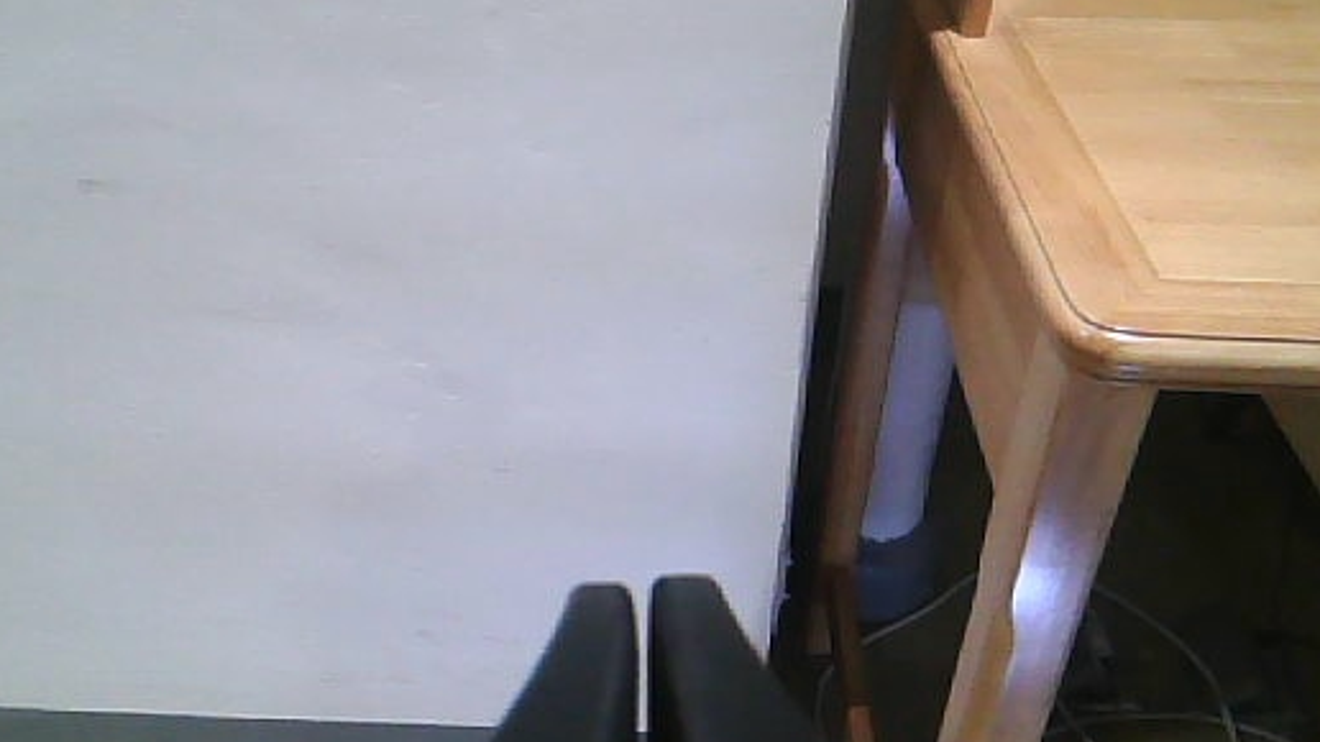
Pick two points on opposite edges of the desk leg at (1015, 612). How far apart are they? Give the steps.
Actual size ≈ 4.8 cm
Endpoints: (975, 599), (1072, 632)
Size in the image = √((1072 - 975)² + (632 - 599)²) = 102 px
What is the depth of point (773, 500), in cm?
93.4
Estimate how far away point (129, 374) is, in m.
0.882
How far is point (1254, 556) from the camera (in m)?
1.471
